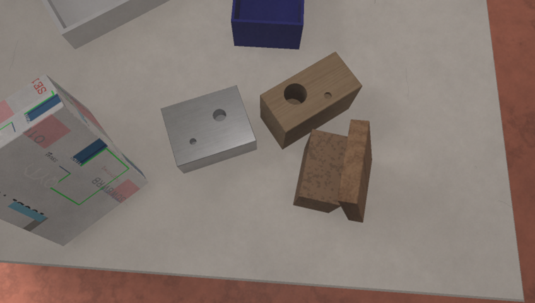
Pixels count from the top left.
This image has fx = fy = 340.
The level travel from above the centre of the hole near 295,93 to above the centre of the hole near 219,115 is 6.6 centimeters.
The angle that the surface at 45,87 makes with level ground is 0°.
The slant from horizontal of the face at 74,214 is 69°.
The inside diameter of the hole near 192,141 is 0.6 centimeters.
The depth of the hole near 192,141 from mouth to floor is 0.9 centimeters.
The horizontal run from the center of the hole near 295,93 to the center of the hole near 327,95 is 2.7 centimeters.
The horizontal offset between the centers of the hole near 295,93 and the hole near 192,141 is 9.4 centimeters.
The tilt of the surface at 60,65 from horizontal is 0°.
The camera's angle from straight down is 16°.
